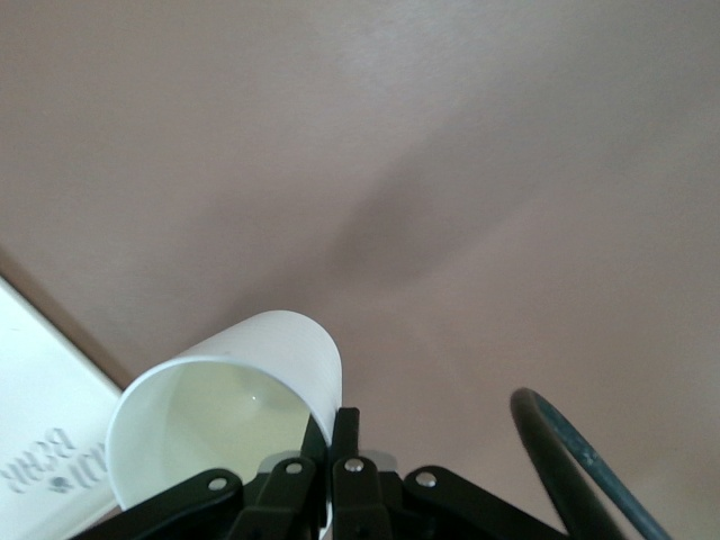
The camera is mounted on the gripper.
Depth reading at point (398,511)? (in mm) Approximately 107 mm
How far is point (628,442) from where the picture was taken? (in mm) Approximately 341 mm
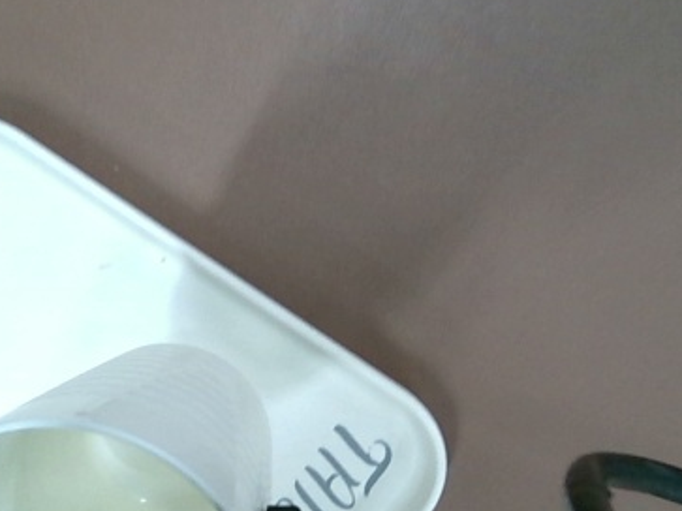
Depth reading at point (17,6)? (in mm) Approximately 236 mm
How far is point (359,491) from where the picture was taken? (in mm) Approximately 261 mm
